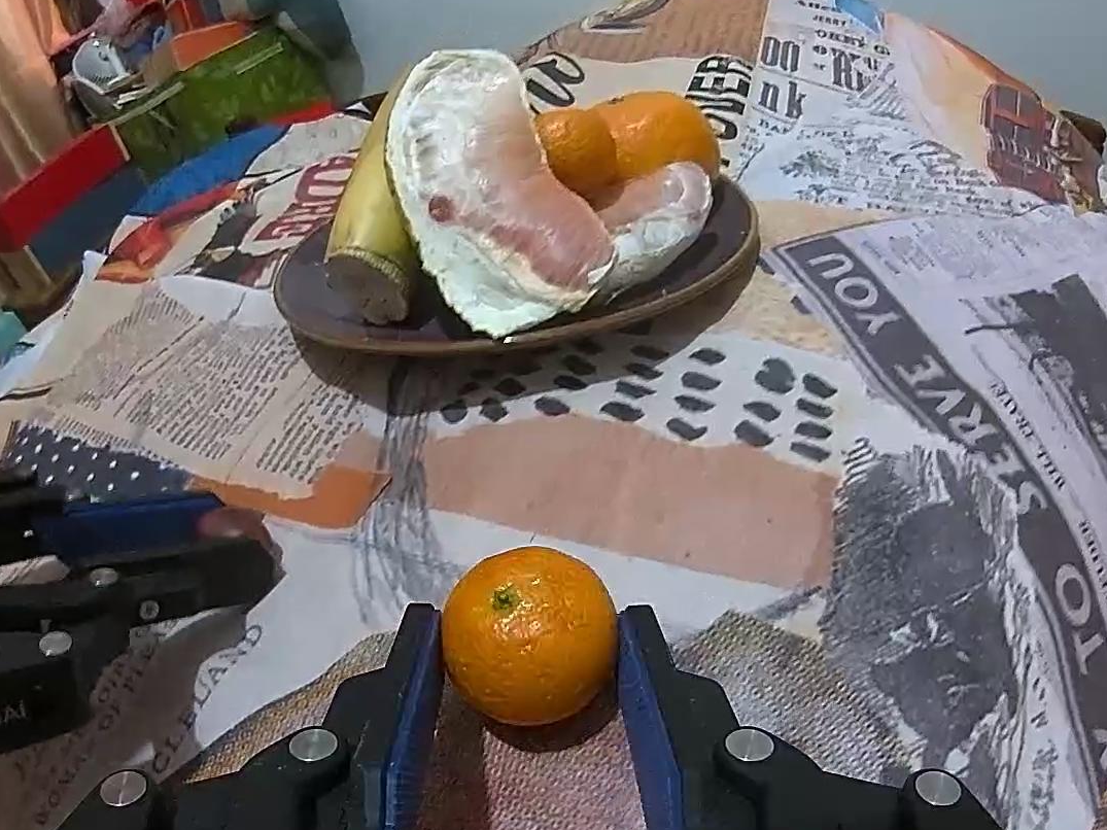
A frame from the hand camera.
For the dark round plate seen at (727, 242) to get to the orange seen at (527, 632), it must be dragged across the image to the left.
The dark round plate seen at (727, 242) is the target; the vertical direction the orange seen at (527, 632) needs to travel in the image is up.
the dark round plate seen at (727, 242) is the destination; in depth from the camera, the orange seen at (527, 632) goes farther
